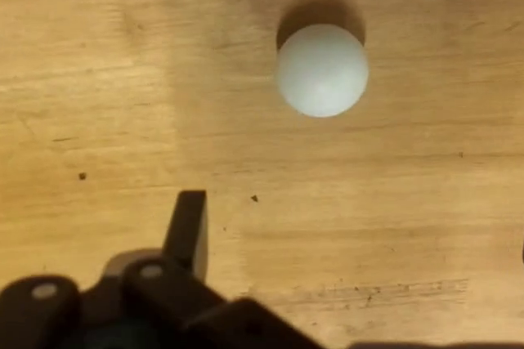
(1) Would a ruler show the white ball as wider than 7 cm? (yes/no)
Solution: no
